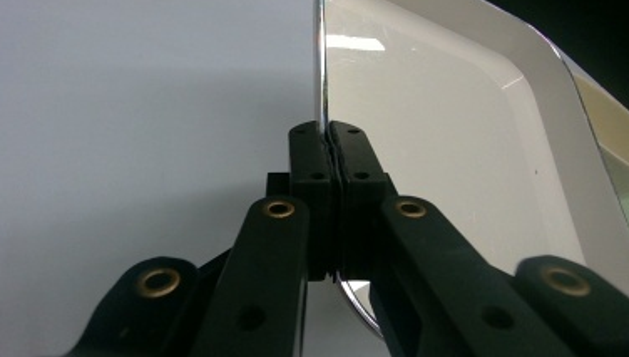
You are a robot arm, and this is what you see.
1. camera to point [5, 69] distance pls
I'd say 16.4 centimetres.
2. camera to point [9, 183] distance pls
I'd say 13.7 centimetres.
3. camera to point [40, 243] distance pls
I'd say 13.0 centimetres.
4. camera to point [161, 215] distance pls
I'd say 15.7 centimetres.
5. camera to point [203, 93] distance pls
I'd say 21.1 centimetres.
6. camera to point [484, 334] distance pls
I'd say 5.0 centimetres.
